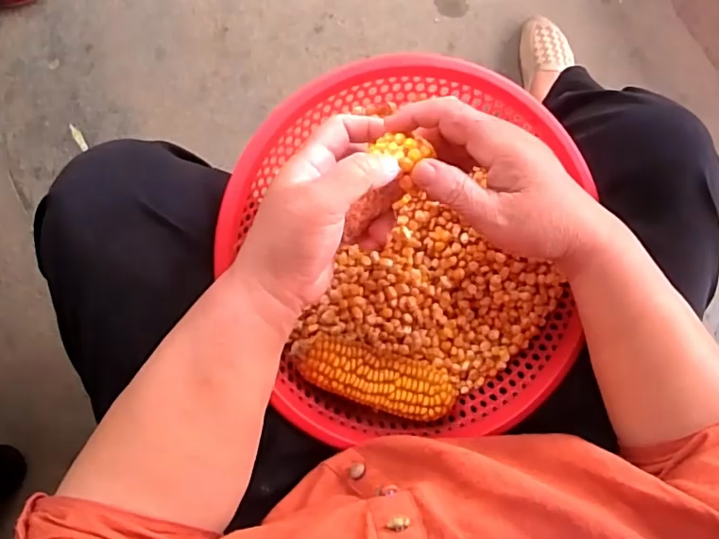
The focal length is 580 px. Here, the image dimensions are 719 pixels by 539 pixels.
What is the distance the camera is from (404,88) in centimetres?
44.0

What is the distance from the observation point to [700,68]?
0.94 meters

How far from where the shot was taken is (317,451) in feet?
1.42

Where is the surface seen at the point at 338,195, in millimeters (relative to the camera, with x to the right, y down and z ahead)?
(-12, -43, 335)

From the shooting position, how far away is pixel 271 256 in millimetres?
337

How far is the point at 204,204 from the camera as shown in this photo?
0.41m

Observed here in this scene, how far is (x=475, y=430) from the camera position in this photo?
0.45 m

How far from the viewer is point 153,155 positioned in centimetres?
40.1

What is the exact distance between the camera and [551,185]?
34.5cm

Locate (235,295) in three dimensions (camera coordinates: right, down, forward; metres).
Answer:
(-0.073, 0.017, 0.344)

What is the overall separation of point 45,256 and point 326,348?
22.5cm

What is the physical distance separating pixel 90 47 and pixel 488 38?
63.7 centimetres

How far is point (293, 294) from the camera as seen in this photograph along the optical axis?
356 millimetres

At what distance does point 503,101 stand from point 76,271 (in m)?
0.34

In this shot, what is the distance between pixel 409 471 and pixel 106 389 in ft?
0.72

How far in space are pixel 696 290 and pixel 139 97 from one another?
2.511 feet

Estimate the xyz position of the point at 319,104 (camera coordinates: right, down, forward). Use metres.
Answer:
(-0.030, -0.123, 0.421)
